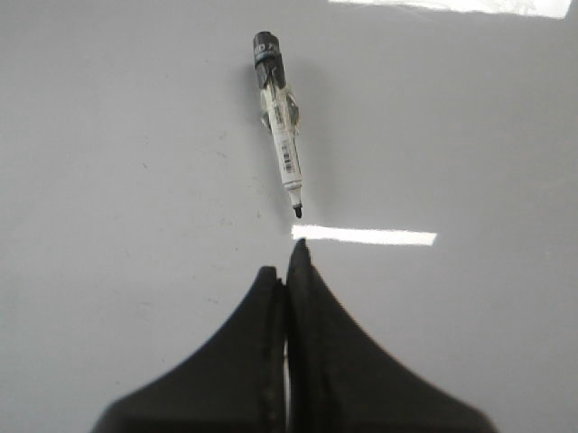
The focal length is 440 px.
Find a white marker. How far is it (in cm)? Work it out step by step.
Location: (280, 112)
Opposite edges: (269, 32), (292, 207)
Size in the image = sqrt((292 - 269)^2 + (207 - 32)^2) = 177 px
Real size: about 12.9 cm
Depth = focal length * real size / size in the image = 440 * 12.9 / 177 = 32.1 cm
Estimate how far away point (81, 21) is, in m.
0.347
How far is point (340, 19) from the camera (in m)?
0.362
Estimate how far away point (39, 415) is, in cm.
31.1
